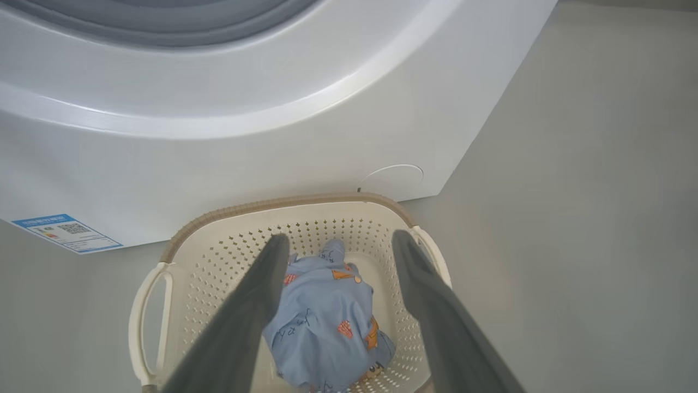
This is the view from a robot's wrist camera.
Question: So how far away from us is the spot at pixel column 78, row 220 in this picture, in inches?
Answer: 11.8 inches or so.

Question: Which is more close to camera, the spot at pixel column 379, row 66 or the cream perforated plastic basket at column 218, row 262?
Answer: The spot at pixel column 379, row 66.

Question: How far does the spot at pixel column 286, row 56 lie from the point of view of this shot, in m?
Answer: Roughly 0.217 metres.

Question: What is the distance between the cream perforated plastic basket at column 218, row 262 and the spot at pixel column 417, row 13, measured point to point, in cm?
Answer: Straight line: 34.4 centimetres.

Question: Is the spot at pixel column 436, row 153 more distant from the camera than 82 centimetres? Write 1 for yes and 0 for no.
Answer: 0

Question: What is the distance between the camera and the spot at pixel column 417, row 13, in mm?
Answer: About 205 millimetres from the camera.

